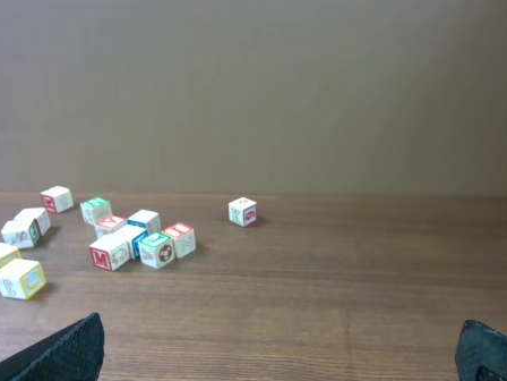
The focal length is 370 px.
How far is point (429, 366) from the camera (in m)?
0.311
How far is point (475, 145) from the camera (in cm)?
60.7
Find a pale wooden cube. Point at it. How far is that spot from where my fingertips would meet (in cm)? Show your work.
Where the fingertips would meet: pixel (279, 337), depth: about 9.5 cm
Pale wooden cube: pixel (20, 281), depth: about 37.6 cm
Forward = object depth - fingertip depth = 37.6 - 9.5 = 28.1 cm
Right of the fingertips: about -26.8 cm
Down from the fingertips: about 4.7 cm
Total distance = sqrt(forward^2 + right^2 + down^2) = sqrt(28.1^2 + (-26.8)^2 + 4.7^2) = 39.1 cm
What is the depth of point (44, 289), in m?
0.399
